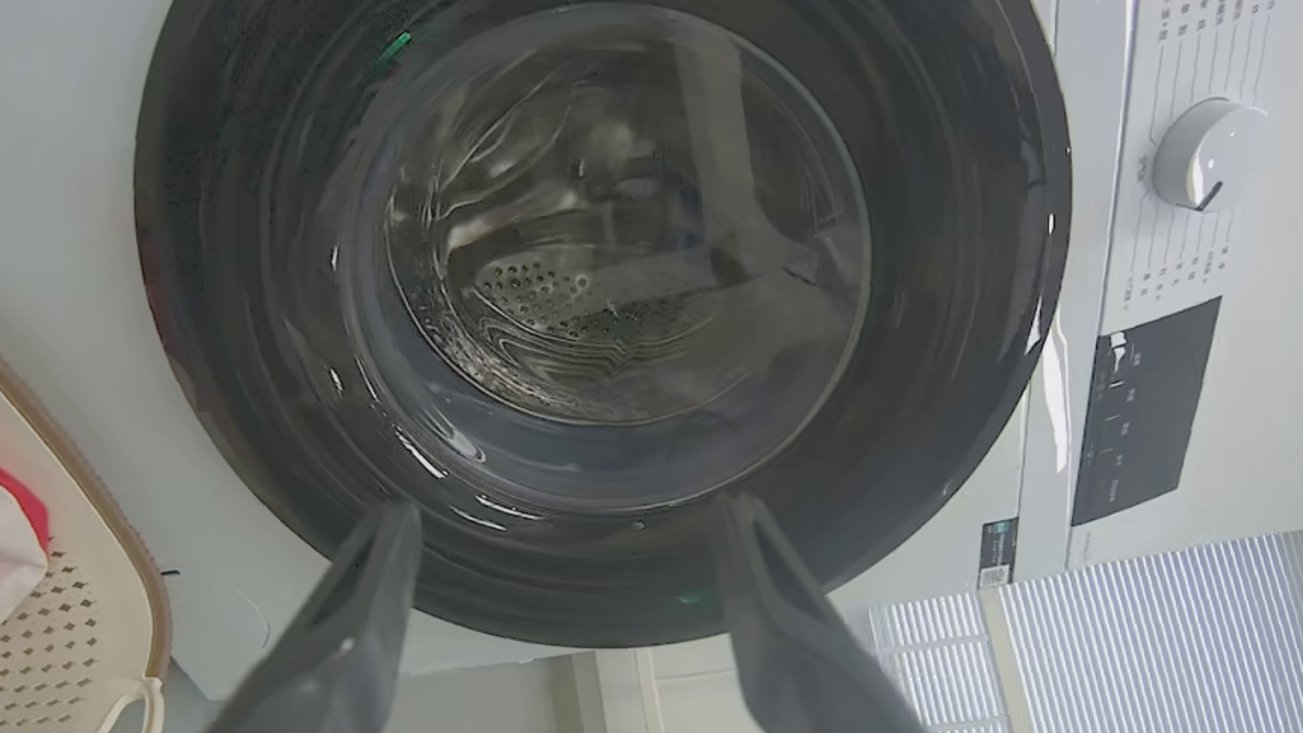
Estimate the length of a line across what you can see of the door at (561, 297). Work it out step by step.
True span ≈ 49.2 cm
Edge pixels: (151, 297), (1055, 297)
Span in the image = 1055 - 151 = 904 px
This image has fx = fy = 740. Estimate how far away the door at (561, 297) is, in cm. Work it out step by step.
Depth = focal length × true span / span in the image = 740 × 49.2 / 904 = 40.3 cm
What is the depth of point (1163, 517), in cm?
55.1
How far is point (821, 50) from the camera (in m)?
0.35
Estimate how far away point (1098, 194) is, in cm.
40.5
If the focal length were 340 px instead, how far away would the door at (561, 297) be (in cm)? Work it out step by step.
Depth = focal length × true span / span in the image = 340 × 49.2 / 904 = 18.5 cm
